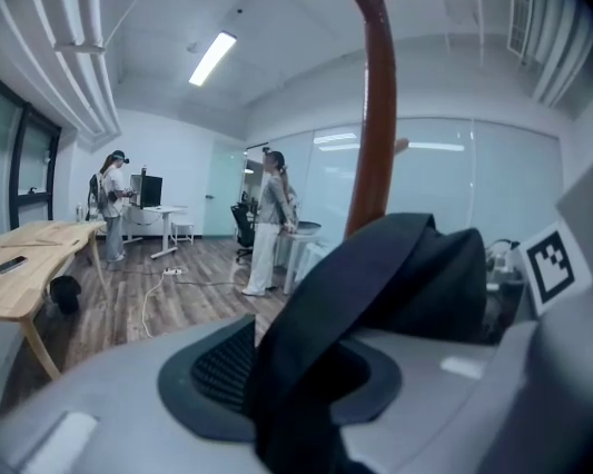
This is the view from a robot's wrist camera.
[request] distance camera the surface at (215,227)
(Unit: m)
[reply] 3.84 meters.
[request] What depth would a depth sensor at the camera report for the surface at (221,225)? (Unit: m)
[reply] 3.96 meters.
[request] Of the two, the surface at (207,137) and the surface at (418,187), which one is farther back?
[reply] The surface at (207,137).
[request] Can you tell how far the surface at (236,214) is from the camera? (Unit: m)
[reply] 2.69 meters.
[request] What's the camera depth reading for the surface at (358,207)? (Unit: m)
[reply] 0.14 meters.
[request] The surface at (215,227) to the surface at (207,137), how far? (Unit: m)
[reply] 2.17 meters.
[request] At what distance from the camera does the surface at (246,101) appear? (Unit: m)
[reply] 3.30 meters.
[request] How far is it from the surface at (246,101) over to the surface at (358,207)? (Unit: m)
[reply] 4.71 meters.
